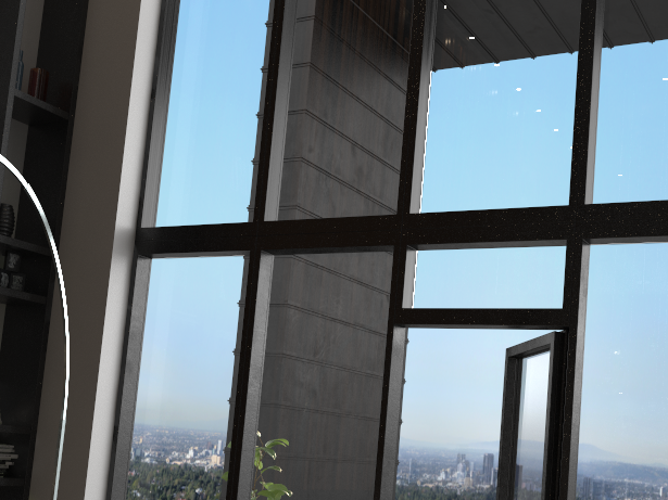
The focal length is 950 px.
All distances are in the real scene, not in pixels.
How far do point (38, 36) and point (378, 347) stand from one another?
2981 mm

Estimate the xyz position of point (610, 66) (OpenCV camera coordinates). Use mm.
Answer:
(1259, -827, 4397)

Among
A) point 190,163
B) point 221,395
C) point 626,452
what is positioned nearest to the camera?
point 626,452

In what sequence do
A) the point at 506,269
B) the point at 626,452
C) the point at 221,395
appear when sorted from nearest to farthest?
the point at 626,452 < the point at 506,269 < the point at 221,395

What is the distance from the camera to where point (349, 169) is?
16.4ft

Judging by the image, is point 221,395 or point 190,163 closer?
point 221,395

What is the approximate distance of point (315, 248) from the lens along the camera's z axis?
192 inches

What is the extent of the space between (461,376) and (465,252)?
1862cm

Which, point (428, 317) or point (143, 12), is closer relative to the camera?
point (428, 317)

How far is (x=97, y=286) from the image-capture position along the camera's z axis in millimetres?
5354

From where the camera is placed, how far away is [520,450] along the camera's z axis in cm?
468

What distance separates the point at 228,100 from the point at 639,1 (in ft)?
7.50

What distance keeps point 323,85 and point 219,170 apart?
77 cm

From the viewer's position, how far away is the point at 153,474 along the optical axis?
5.21 meters

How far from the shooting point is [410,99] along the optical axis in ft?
15.7

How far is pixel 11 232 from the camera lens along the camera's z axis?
545 cm

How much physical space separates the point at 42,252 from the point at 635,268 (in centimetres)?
326

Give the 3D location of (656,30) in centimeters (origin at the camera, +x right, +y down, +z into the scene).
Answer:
(144, -97, 433)

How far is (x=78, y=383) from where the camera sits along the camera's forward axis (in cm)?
527

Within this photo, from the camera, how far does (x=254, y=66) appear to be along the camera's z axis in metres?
5.47

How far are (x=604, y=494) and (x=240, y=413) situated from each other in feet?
6.19

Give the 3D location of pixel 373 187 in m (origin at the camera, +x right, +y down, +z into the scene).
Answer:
(0.20, -0.32, 4.90)

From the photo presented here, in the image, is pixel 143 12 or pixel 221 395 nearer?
pixel 221 395
